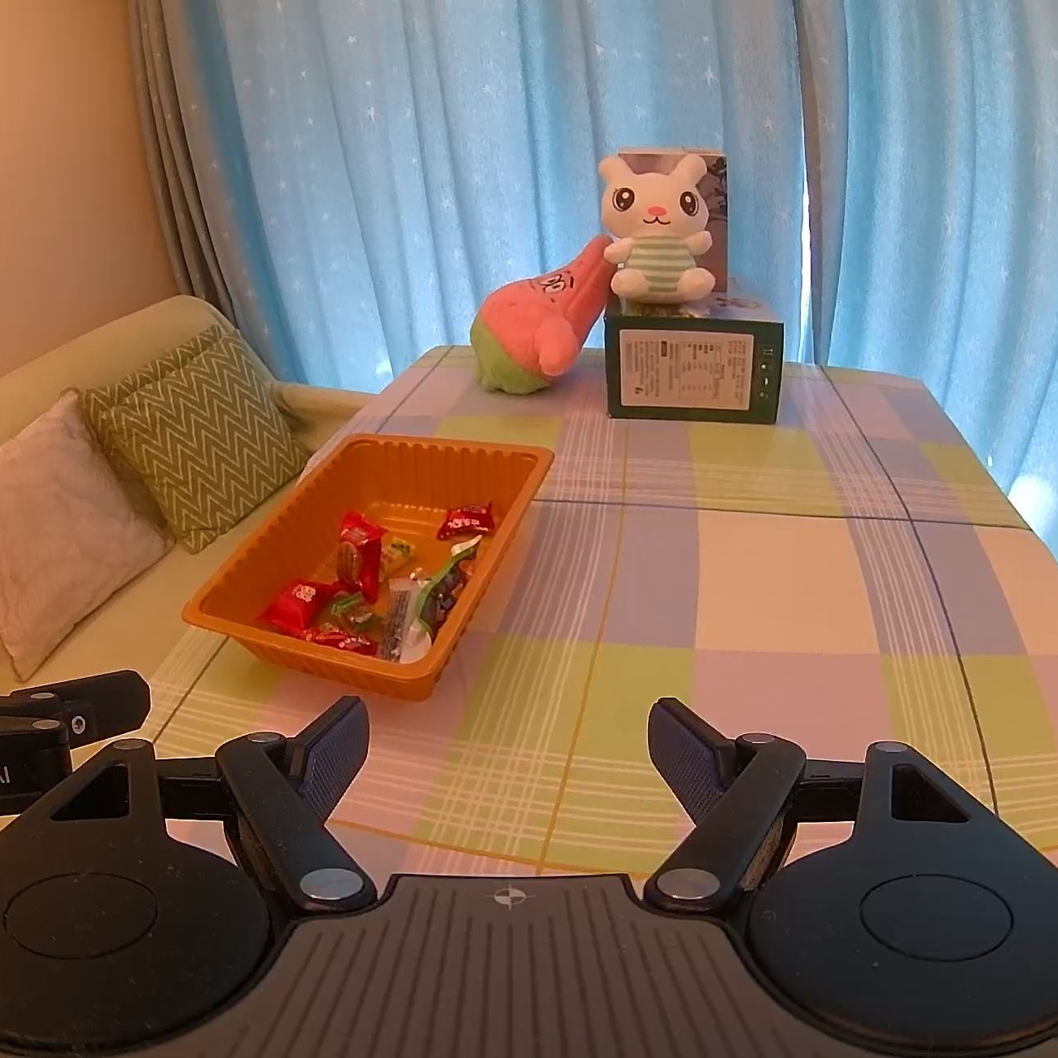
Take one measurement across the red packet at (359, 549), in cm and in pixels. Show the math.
True size ~ 5.9 cm
Edge pixels: (355, 589), (364, 517)
Size in pixels = sqrt((364 - 355)**2 + (589 - 517)**2) = 73 px
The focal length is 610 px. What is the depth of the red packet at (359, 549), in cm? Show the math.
Depth = focal length * true size / size in pixels = 610 * 5.9 / 73 = 49.3 cm
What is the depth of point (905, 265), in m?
0.71
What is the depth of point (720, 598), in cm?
46.3
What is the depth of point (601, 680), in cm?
41.5
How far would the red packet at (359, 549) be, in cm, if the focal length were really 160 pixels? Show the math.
Depth = focal length * true size / size in pixels = 160 * 5.9 / 73 = 12.9 cm
